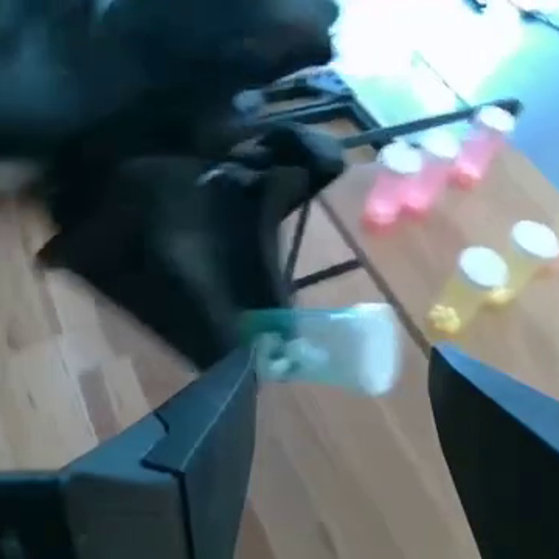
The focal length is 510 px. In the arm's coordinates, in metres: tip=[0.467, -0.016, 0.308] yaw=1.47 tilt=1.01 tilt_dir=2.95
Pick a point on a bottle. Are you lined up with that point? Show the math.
Bottle: pixel (325, 348)
Spot straight below the gripper: below the image
Error right in the image: about -0.002 m
Error up in the image: about 0.017 m
Image right, in the arm's axes = (cos(yaw), sin(yaw)) = (cos(1.47), sin(1.47)) = (0.101, 0.995)
Image up, in the arm's axes = (-sin(yaw), cos(yaw)) = (-0.995, 0.101)
Move = error right * image right + error up * image up = -0.002 * (0.101, 0.995) + 0.017 * (-0.995, 0.101) = (-0.017, 0.000) m
Target = tip + move = (0.467, -0.016) + (-0.017, 0.000) = (0.450, -0.016) m
Distance to move = sqrt((-0.017)^2 + 0.000^2) = 0.017 m
Lined up (within 0.02 m)? 0.017 < 0.02, so yes
